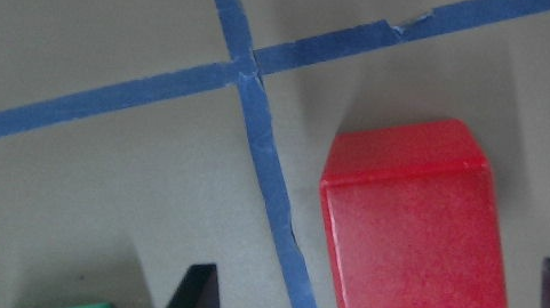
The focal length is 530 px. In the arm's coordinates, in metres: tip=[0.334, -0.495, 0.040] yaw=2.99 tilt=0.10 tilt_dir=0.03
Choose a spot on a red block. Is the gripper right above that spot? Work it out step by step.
Red block: at (407, 195)
Where the gripper would land: (377, 275)
Gap right in the picture ≈ 0.009 m
Gap up in the picture ≈ 0.028 m
Picture right, in the arm's axes = (cos(yaw), sin(yaw)) = (cos(2.99), sin(2.99)) = (-0.989, 0.151)
Picture up, in the arm's axes = (-sin(yaw), cos(yaw)) = (-0.151, -0.989)
Move = gap right × picture right + gap up × picture up = 0.009 × (-0.989, 0.151) + 0.028 × (-0.151, -0.989) = (-0.013, -0.026) m
Goal = tip + move = (0.334, -0.495) + (-0.013, -0.026) = (0.321, -0.521) m
Length of the move = √((-0.013)² + (-0.026)²) = 0.029 m
Lined up (within 0.02 m)? 0.029 ≥ 0.02, so no
